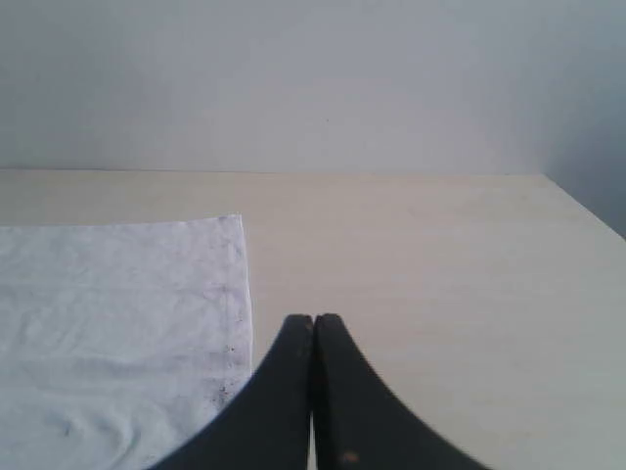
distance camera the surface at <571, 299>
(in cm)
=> 46.6 centimeters
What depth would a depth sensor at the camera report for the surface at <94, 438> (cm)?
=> 30.7 centimeters
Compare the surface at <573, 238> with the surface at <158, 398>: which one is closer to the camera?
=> The surface at <158, 398>
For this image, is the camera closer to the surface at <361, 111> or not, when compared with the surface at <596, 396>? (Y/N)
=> N
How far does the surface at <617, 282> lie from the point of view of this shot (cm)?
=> 49.7 centimeters
